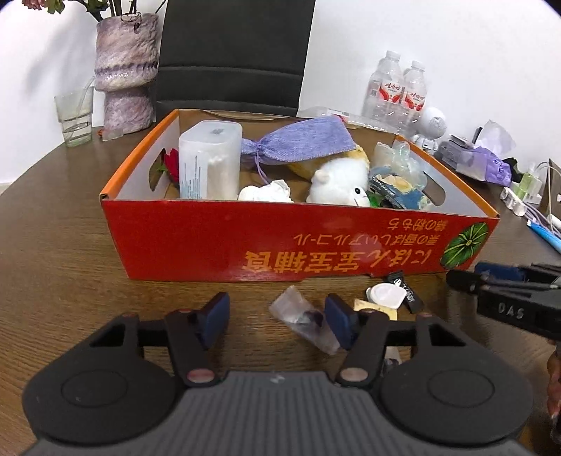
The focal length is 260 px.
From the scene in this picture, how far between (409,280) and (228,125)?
212 mm

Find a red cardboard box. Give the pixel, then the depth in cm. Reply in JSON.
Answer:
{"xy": [210, 239], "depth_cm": 15.4}

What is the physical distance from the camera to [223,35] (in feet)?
1.112

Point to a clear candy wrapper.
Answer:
(302, 321)

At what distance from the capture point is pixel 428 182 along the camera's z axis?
0.301m

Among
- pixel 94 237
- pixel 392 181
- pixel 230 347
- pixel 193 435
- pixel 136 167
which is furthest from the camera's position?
pixel 392 181

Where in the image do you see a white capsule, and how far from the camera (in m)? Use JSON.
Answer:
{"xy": [384, 296], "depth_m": 0.178}

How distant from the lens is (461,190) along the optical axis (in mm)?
244

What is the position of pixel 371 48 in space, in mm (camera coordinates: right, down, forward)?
(208, -417, 452)

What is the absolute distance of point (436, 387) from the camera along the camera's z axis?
1.87 inches

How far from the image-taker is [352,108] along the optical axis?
21.58 inches

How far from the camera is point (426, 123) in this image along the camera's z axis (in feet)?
1.679

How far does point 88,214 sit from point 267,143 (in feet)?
0.725

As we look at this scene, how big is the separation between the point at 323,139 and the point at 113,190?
234 millimetres

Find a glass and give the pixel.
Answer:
(75,118)

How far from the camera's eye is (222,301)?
131 mm

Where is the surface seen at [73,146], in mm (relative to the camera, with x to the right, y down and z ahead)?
(-398, -173, 372)

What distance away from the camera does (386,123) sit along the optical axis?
523mm

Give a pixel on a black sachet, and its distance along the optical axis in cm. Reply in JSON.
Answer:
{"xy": [403, 284], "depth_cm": 19.8}

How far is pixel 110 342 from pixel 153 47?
1.675 feet

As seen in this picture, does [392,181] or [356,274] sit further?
[392,181]

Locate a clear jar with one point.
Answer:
[210,158]

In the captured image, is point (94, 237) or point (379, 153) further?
point (379, 153)
